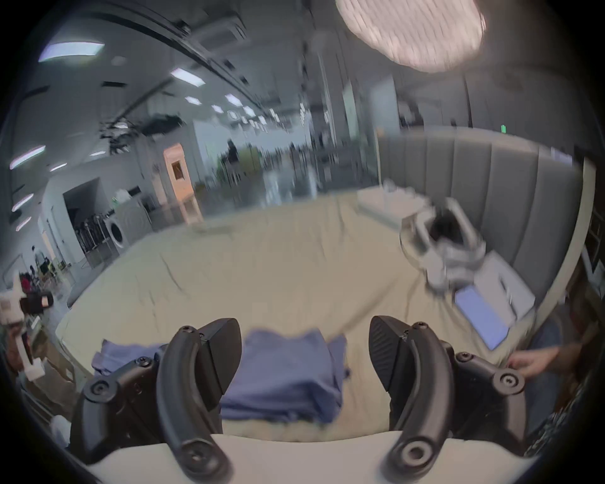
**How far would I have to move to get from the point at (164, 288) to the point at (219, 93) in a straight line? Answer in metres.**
8.244 m

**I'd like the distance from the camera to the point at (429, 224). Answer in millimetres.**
459 mm

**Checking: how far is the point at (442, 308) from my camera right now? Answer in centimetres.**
29.4 cm

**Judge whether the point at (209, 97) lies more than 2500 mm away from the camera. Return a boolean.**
true

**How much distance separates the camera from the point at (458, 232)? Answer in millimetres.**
405 mm

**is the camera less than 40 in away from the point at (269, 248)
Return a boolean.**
true

